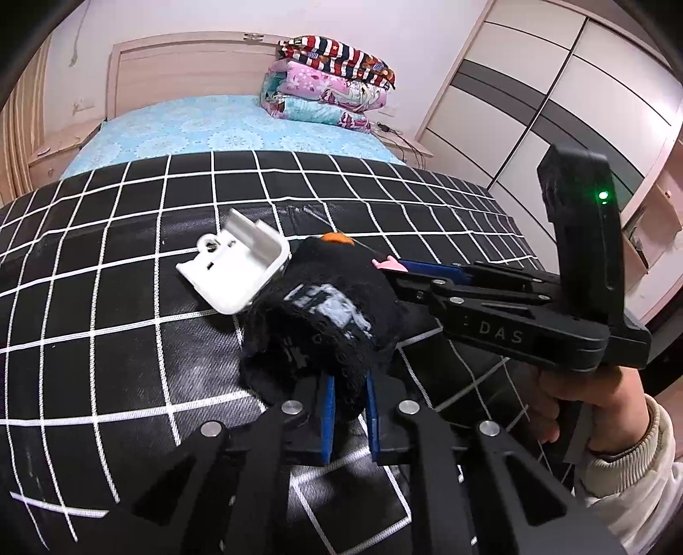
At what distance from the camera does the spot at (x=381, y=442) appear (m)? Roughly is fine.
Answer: I'd say 0.07 m.
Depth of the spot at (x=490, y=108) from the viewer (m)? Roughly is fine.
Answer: Estimated at 1.37 m.
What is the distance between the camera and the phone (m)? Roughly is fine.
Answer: I can't tell, because I don't see any phone.
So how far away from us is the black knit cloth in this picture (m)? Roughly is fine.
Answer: Looks like 0.10 m.
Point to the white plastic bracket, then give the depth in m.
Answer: (x=239, y=268), 0.15 m
